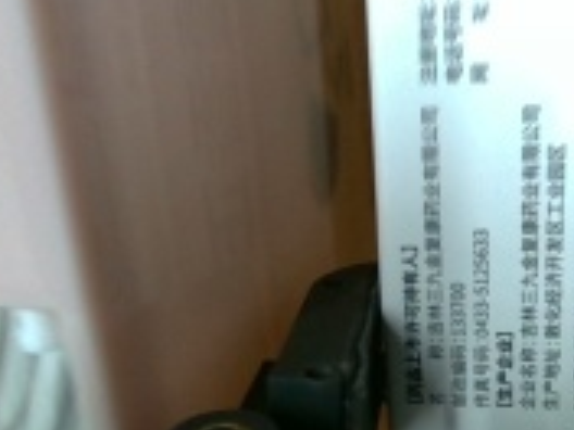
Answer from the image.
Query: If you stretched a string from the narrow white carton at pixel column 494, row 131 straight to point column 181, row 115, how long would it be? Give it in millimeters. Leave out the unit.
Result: 31
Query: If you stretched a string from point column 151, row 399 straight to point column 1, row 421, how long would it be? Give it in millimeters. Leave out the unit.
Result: 248
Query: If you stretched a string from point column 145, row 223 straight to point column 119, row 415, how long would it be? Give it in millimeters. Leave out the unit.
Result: 17
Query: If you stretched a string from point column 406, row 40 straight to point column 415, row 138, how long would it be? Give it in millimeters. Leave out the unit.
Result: 9
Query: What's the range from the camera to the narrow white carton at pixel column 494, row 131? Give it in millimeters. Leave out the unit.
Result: 68
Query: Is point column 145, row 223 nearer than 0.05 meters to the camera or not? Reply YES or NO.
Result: NO
